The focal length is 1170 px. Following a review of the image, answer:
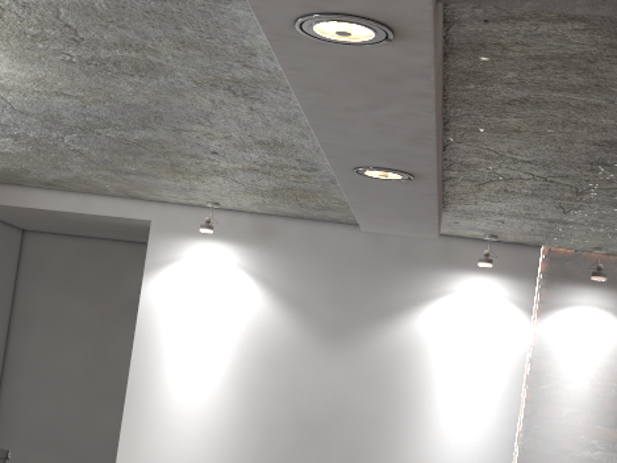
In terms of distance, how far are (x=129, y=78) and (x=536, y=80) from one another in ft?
4.26

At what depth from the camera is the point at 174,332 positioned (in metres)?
6.58

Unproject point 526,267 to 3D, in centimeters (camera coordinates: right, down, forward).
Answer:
(117, 20, 641)

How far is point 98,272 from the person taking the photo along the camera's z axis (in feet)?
26.5

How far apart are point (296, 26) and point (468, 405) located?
166 inches

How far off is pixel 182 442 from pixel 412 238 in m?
1.72

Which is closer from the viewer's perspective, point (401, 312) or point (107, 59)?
point (107, 59)

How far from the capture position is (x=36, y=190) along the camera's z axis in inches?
267

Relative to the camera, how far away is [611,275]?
3363mm

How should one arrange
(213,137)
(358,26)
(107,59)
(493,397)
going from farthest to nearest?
1. (493,397)
2. (213,137)
3. (107,59)
4. (358,26)

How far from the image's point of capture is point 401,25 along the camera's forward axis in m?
2.38

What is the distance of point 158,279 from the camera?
6634 mm

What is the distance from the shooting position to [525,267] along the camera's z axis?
253 inches

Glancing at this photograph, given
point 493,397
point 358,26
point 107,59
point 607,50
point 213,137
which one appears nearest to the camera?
point 358,26

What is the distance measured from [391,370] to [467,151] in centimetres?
245

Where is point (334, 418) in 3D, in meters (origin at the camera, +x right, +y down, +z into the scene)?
(0.15, 1.04, 6.42)

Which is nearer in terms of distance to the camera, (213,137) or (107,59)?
(107,59)

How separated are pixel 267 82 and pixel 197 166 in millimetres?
1766

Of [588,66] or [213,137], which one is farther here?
[213,137]

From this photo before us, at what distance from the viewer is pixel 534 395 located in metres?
5.45

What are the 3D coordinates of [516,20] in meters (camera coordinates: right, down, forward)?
(0.46, -0.47, 2.70)

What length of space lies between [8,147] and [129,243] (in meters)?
2.66

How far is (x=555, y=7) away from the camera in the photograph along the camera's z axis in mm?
2310
